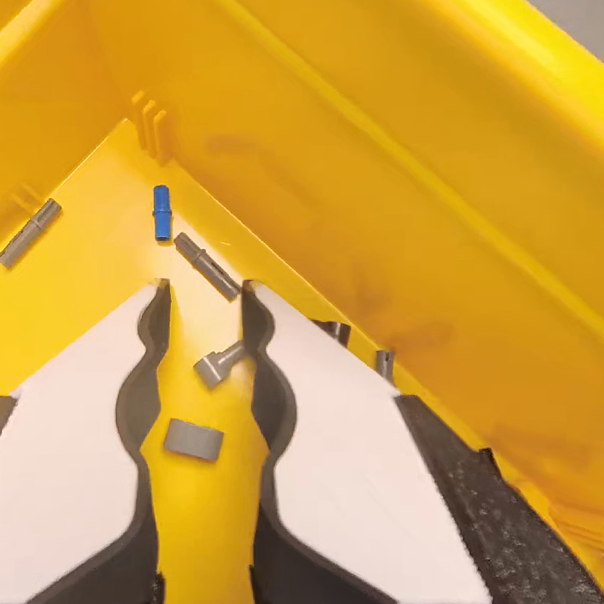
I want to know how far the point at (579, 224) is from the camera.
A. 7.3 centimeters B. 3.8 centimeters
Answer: A.
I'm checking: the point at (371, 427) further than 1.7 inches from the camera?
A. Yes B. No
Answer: A.
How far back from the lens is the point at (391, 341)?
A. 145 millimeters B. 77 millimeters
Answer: A.
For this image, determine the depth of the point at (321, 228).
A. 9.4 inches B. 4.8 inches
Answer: B.
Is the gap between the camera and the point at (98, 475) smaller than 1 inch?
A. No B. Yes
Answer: A.
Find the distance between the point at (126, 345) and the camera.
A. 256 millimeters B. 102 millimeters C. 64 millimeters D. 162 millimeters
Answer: B.
